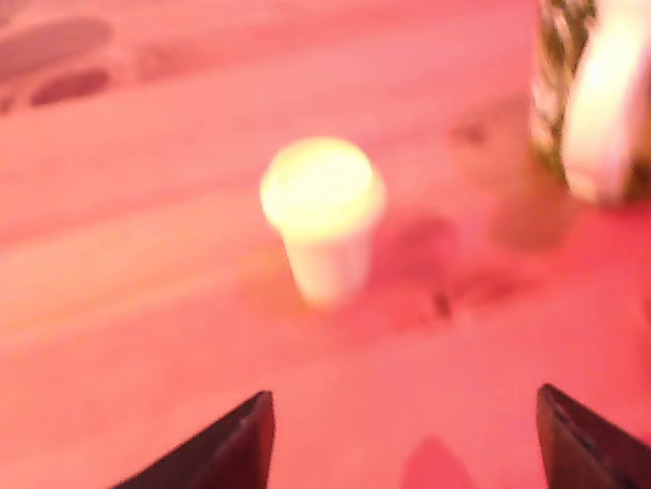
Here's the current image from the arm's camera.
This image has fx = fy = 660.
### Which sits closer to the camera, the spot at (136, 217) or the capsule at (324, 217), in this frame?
the capsule at (324, 217)

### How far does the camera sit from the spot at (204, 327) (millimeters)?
214 millimeters

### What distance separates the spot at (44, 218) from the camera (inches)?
10.2 inches

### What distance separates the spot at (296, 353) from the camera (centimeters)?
20.4 centimeters

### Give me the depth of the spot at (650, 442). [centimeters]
17.2 centimeters

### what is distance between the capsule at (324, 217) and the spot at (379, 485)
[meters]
0.073 meters

